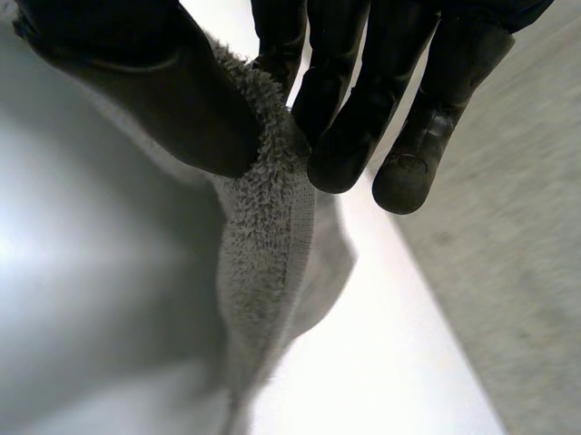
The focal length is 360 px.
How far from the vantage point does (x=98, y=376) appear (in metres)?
0.219

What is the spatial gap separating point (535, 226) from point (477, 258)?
0.342 ft

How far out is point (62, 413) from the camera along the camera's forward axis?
0.652ft

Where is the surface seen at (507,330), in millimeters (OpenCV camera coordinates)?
(380, 200, 610)

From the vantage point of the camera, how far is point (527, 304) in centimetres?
59.1

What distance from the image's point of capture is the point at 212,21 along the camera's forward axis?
63.3 centimetres

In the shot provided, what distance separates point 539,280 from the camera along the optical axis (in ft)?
1.904

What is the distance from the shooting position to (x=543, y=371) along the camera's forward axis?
1.906ft

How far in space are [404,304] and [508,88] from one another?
0.404m

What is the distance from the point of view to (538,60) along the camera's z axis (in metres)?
0.571

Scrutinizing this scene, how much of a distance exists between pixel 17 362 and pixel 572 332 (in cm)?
70.4

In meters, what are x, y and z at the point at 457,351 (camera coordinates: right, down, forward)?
(0.304, 0.246, 0.636)

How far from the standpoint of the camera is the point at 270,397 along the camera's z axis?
1.042 feet

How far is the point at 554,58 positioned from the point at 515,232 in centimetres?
28.3

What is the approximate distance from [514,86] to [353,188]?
31.5 cm

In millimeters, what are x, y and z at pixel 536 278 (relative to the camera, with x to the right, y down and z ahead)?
(409, 106, 583)

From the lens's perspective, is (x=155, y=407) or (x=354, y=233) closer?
(x=155, y=407)

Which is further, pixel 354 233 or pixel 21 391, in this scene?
pixel 354 233

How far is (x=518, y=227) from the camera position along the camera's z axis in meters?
0.596

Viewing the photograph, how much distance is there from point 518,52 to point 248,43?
47.0cm
